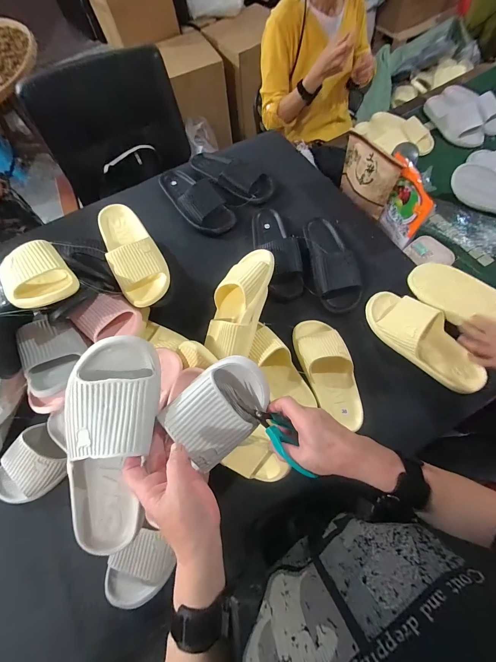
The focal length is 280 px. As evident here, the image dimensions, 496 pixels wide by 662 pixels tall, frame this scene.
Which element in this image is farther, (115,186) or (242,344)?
(115,186)

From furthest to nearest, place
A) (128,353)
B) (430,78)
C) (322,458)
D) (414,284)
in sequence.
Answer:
(430,78) > (414,284) > (128,353) > (322,458)

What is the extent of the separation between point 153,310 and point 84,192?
0.80 metres

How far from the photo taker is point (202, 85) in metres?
1.67

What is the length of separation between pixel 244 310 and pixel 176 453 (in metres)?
0.33

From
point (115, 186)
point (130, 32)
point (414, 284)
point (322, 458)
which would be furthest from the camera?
point (130, 32)

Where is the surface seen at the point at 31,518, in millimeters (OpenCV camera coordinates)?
(-413, 357, 533)

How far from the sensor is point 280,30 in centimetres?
88.8

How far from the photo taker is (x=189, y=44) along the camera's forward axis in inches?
67.25

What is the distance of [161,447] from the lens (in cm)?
35.6

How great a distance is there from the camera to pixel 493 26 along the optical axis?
4.880 ft

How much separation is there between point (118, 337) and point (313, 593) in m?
0.34

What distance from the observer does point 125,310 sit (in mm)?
549

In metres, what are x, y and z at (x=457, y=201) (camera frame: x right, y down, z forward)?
(0.664, -0.412, 0.888)

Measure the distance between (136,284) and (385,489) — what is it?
0.52 m

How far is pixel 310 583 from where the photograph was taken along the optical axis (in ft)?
0.86

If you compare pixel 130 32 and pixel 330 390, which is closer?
pixel 330 390

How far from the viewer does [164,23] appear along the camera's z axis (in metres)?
1.74

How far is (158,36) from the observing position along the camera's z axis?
5.773ft

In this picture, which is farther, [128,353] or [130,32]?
[130,32]

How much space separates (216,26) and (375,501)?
2.75 meters

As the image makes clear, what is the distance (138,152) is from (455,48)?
1.52 metres

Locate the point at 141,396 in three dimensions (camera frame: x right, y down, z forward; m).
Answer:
(-0.132, 0.082, 0.349)
